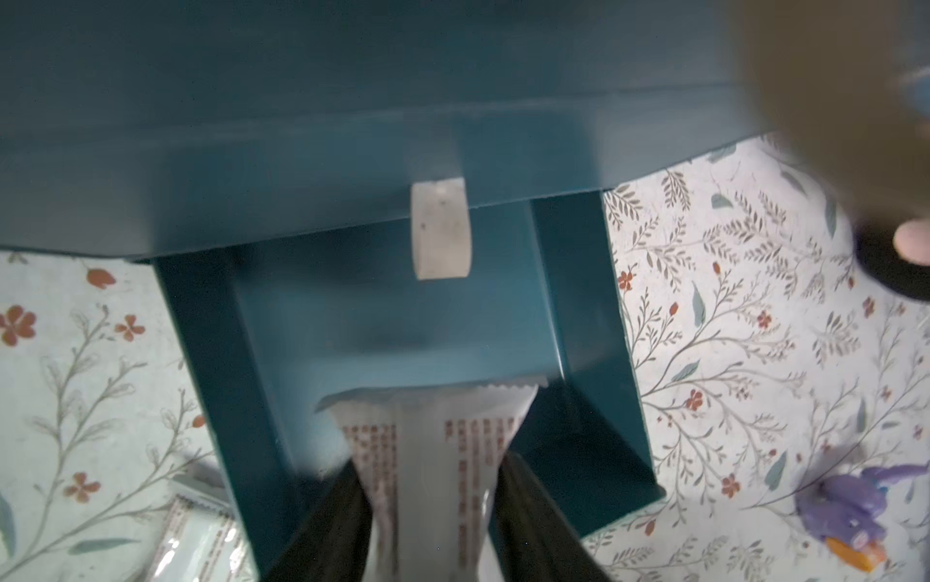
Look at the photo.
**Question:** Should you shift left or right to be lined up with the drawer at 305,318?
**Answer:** left

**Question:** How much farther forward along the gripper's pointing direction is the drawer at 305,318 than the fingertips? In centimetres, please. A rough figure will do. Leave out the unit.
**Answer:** 9

